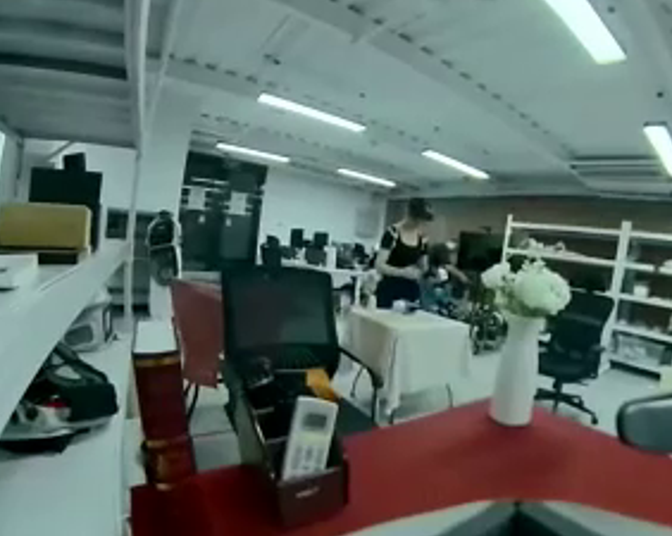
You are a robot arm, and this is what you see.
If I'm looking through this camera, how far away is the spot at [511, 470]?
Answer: Roughly 0.47 m from the viewpoint.
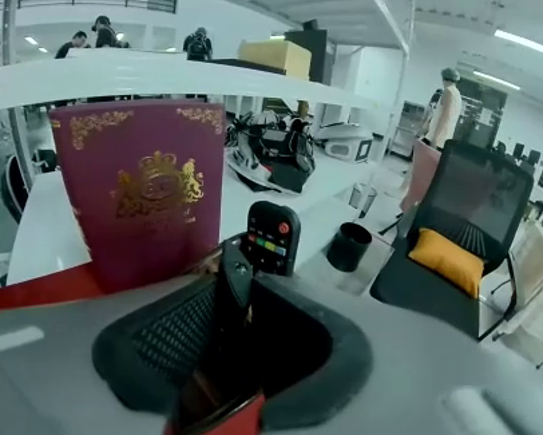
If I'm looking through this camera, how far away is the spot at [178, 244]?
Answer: Roughly 0.23 m from the viewpoint.
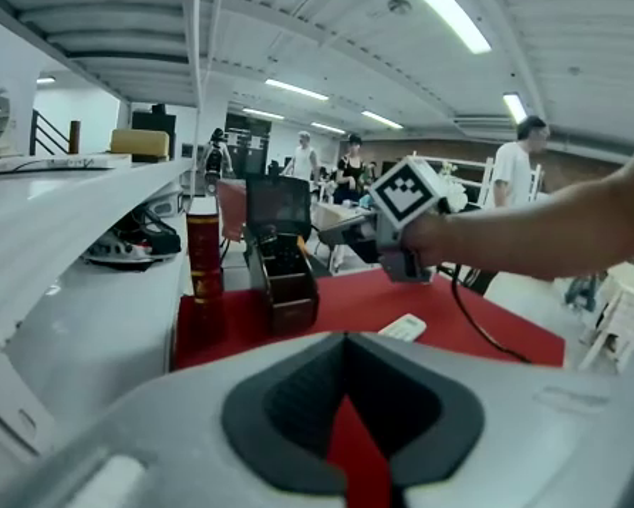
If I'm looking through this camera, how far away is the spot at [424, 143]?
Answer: Roughly 4.55 m from the viewpoint.
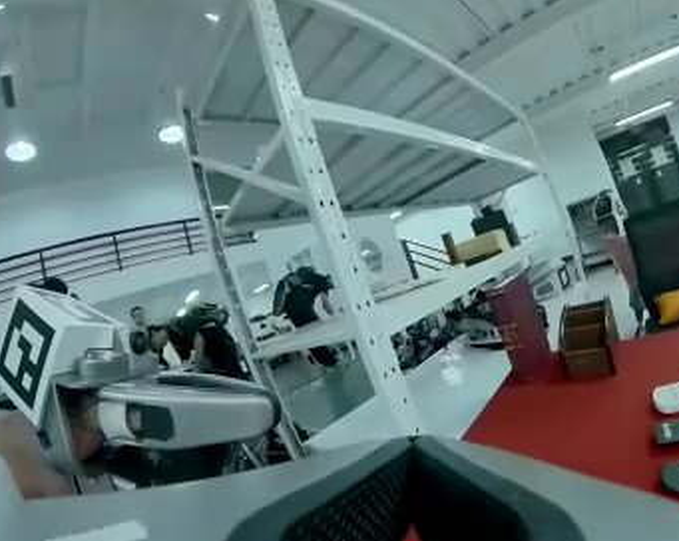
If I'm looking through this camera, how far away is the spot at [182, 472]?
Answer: Roughly 0.18 m from the viewpoint.
